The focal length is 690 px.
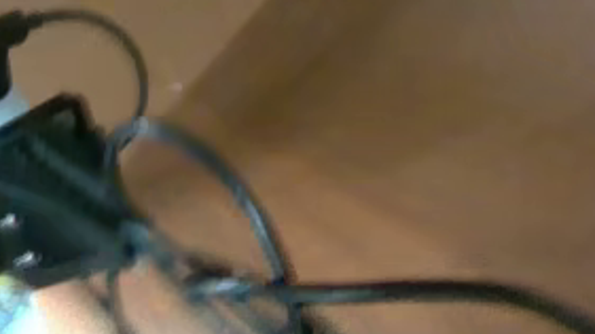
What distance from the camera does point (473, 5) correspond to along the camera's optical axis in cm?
76.8

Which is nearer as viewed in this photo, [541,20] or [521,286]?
[521,286]

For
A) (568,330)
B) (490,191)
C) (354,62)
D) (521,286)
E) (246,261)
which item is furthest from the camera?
(354,62)

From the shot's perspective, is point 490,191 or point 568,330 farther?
point 490,191

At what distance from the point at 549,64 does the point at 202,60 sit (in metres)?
0.597

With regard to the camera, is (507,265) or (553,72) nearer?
(507,265)

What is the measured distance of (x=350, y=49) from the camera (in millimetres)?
865

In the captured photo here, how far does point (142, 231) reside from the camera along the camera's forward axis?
263 mm

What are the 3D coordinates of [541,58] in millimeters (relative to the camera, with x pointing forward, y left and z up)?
(651, -217, 99)

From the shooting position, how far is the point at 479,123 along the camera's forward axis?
2.126 ft

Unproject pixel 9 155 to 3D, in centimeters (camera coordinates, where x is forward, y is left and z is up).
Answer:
(29.0, 12.7, 0.5)

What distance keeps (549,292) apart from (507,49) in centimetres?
27.3

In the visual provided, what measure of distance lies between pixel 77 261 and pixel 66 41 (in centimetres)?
77.5

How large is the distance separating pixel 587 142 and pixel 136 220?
41.2 centimetres

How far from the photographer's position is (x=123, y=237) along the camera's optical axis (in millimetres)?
265

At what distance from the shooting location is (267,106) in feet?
2.977

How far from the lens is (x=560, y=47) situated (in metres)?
0.644

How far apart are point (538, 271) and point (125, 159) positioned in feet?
2.380

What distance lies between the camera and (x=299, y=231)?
2.322ft

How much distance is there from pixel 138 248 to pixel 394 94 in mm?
527

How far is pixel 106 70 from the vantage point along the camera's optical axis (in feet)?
3.362

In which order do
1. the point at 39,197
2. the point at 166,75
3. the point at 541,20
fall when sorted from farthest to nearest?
the point at 166,75
the point at 541,20
the point at 39,197

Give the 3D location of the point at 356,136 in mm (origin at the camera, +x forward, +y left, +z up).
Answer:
(750, -60, 33)
